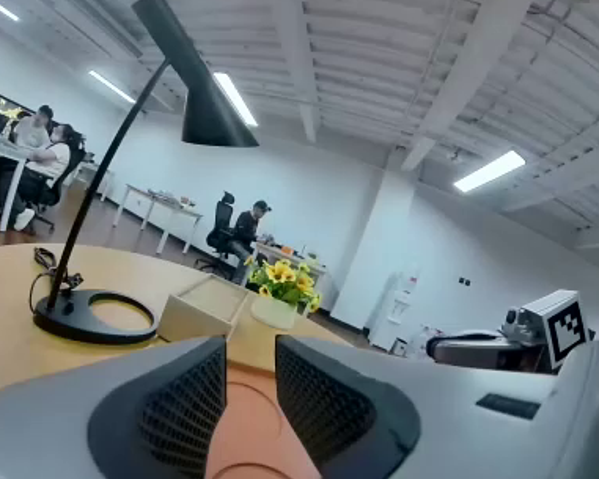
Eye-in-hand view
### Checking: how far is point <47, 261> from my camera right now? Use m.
approx. 0.328m

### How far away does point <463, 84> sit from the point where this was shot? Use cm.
approx. 170.9cm

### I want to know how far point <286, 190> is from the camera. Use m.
approx. 3.992m

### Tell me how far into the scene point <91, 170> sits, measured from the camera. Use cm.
approx. 383.1cm

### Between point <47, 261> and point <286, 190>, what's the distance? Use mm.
approx. 3784mm

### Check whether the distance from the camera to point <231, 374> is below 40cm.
yes

